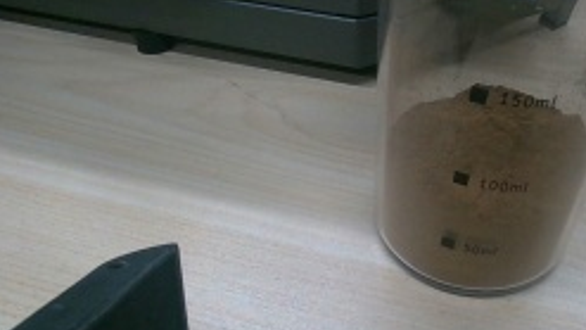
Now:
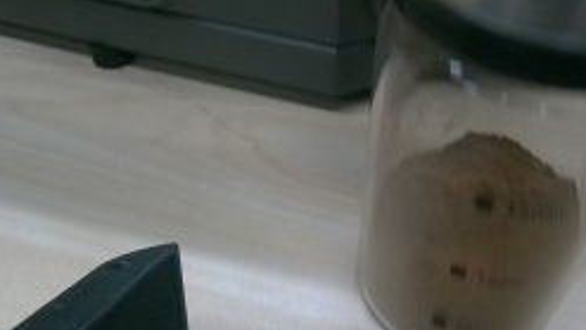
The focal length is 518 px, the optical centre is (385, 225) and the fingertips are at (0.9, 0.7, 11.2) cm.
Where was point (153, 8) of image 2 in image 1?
out of view
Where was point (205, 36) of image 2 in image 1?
[235, 15]
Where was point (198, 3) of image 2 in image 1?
out of view
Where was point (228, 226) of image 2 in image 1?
[255, 179]
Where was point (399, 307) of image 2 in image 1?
[411, 235]
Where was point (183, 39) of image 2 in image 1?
[217, 19]
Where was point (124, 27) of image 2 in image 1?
[165, 11]
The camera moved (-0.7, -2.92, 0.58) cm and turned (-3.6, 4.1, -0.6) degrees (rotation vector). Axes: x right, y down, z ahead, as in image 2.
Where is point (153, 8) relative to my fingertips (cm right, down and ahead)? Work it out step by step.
Same point in image 1: out of view, so can't triangulate
Estimated depth ≈ 20.0 cm
Right of the camera ≈ -9.1 cm
Down from the camera ≈ -8.5 cm
From the fingertips = (right, down, depth) − fingertips = (-9.1, -8.5, 20.0) − (0.9, 0.7, 11.2) = (-10.0, -9.2, 8.8) cm
Between the fingers? no
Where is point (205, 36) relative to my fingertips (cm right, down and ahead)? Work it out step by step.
Same point in image 1: (235, 15)
Lens distortion: small
Without the rotation = (235, 15) rotated by (3.6, -4.1, 0.6) degrees = (191, -31)
Disparity in y = -31 − 36 = -67 px
Pixels from centre = -31 − 225 = -256 px
Depth = (focal length × move down − pixels from centre × move ahead) ÷ disparity = (518 × (-2.92) − (-256) × 0.58) ÷ (-67) = (-1512.56 − (-148.48)) ÷ (-67) = -1364.08 ÷ (-67) = 20.4 cm
Right of the camera = (x − centre x) × depth ÷ focal length = (205 − 385) × 20.4 ÷ 518 = -7.1 cm
Down from the camera = (y − centre y) × depth ÷ focal length = (36 − 225) × 20.4 ÷ 518 = -7.4 cm
From the fingertips = (right, down, depth) − fingertips = (-7.1, -7.4, 20.4) − (0.9, 0.7, 11.2) = (-8.0, -8.1, 9.2) cm
Between the fingers? no
